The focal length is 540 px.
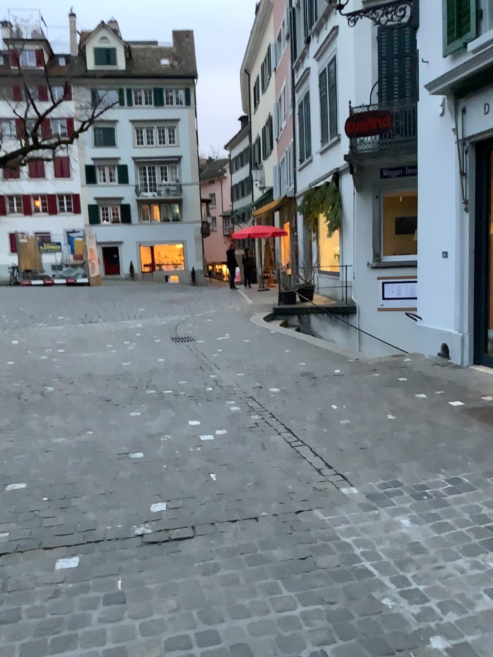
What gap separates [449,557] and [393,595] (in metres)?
0.40

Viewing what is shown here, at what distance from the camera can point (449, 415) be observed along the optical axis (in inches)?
168

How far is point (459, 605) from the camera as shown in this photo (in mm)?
2053

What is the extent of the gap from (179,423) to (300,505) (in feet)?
5.55

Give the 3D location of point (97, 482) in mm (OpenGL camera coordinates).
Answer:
(-883, -963, -3254)

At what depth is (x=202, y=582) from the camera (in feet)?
7.29

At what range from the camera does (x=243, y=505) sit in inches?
115

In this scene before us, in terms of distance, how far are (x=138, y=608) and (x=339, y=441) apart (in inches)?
84.4

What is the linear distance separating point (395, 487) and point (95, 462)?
191 centimetres

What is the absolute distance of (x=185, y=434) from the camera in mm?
4148

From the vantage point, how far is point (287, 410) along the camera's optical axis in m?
4.68

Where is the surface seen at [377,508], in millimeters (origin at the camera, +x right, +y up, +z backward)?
(693, -982, -2861)

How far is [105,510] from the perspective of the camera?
288 centimetres

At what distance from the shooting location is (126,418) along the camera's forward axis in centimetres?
453

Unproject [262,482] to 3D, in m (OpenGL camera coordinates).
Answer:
(0.10, -0.96, -3.24)

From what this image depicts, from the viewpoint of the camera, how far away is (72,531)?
266 centimetres

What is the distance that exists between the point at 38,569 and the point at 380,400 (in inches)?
128
